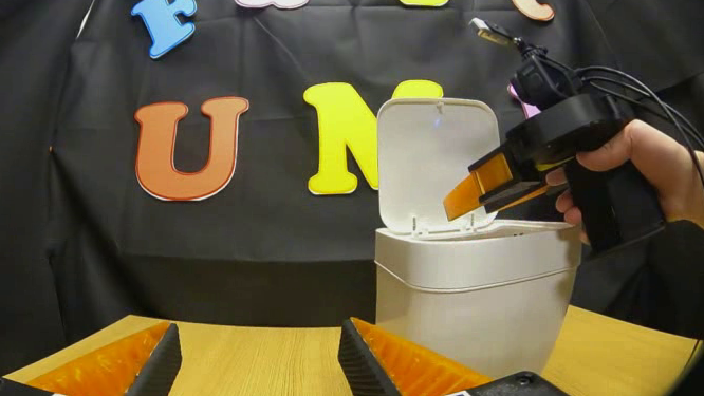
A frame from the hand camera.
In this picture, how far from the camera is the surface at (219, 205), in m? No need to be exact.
0.71 metres
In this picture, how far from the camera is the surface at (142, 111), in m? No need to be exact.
0.68 metres
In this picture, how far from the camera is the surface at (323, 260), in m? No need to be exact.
0.72 metres
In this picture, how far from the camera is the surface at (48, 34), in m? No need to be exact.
0.50 metres
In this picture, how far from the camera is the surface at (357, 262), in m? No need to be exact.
0.73 metres
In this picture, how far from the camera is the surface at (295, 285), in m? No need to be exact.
0.71 metres
